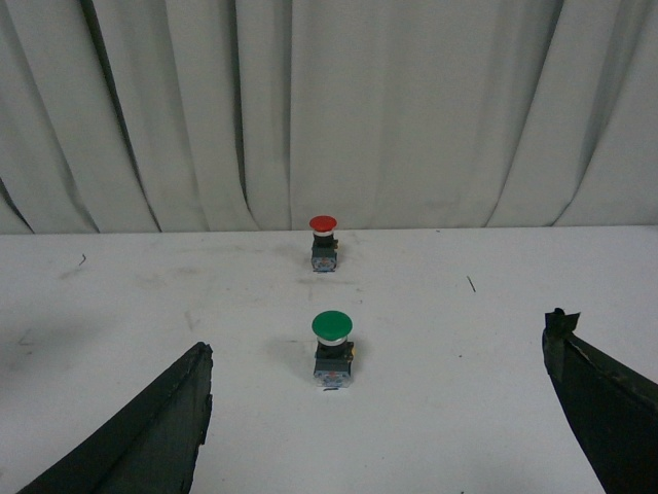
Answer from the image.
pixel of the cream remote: can't see any cream remote
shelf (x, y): not in the image
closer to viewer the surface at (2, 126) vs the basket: not visible
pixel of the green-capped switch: (330, 347)
